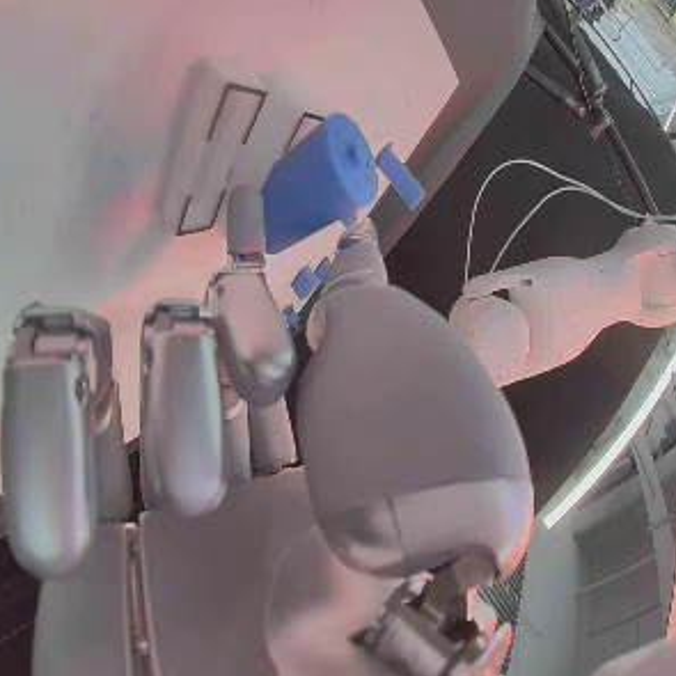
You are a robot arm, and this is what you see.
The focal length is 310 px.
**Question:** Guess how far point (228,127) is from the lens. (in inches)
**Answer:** About 3.5 inches from the camera.

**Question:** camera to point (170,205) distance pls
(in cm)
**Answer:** Depth: 10.2 centimetres.

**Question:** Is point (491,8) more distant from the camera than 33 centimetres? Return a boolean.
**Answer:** False

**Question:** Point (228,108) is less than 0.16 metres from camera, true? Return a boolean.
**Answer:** True

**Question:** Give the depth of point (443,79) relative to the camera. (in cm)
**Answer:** That's 22.3 centimetres.

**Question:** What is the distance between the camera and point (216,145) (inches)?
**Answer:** The depth is 3.6 inches.

